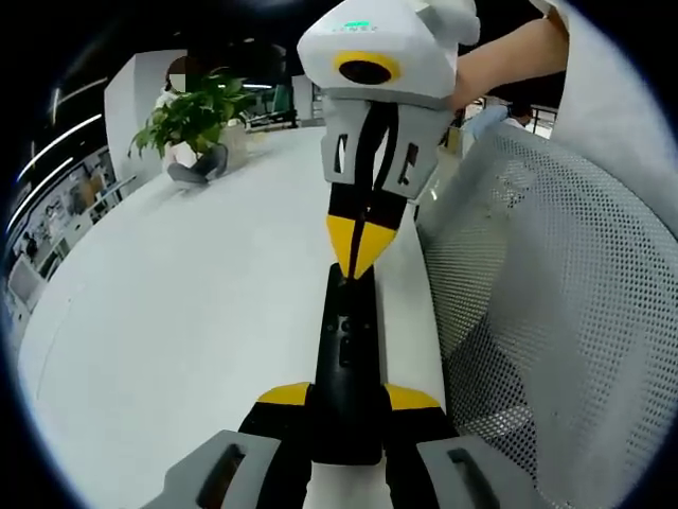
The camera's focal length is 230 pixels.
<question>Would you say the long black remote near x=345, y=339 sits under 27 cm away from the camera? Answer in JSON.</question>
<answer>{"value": true}</answer>
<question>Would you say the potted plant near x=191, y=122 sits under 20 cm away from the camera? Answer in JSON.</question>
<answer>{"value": false}</answer>
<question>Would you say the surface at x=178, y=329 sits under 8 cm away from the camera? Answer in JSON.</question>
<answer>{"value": false}</answer>
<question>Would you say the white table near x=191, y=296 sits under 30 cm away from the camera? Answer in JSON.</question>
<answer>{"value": true}</answer>
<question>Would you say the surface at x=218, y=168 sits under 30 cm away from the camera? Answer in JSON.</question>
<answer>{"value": false}</answer>
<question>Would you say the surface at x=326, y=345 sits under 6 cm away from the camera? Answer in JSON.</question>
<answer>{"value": false}</answer>
